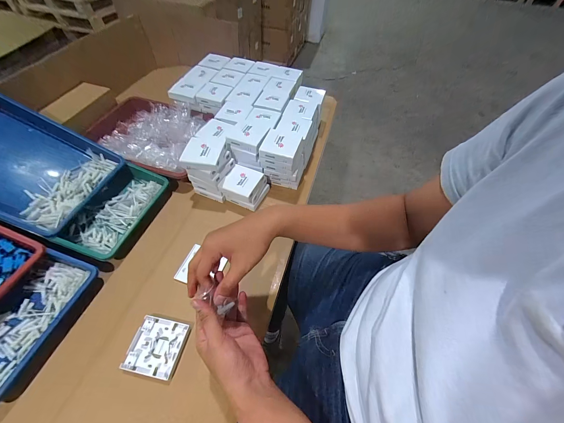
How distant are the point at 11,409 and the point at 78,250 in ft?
0.844

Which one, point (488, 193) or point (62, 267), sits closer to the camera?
point (488, 193)

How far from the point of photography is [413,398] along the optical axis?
22.7 cm

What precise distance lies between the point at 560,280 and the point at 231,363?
32.1 cm

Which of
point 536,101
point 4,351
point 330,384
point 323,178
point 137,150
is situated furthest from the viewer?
point 323,178

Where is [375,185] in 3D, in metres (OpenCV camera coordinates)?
(0.717, -0.203, 1.892)

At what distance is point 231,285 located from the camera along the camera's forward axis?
33.5 centimetres

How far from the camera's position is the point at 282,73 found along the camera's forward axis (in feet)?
2.666

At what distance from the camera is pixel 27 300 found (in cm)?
45.2

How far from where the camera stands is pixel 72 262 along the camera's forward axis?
485 millimetres

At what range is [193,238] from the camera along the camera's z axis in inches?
23.57

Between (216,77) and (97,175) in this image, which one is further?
(216,77)

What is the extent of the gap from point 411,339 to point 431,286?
0.191ft

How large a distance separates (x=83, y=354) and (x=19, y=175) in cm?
41.1

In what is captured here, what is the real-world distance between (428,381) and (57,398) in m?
0.564

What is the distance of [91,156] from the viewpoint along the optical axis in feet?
1.963

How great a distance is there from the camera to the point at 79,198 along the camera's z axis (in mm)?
546

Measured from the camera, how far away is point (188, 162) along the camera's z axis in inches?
21.47

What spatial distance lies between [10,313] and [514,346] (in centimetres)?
70.6

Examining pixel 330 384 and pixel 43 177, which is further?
pixel 43 177

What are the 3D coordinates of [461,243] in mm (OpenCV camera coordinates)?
(177, 31, 242)

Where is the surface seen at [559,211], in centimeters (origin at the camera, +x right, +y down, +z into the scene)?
(21.1, 0.0, 18.7)

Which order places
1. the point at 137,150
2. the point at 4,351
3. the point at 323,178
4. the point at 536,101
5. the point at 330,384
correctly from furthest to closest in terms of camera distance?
1. the point at 323,178
2. the point at 137,150
3. the point at 4,351
4. the point at 330,384
5. the point at 536,101
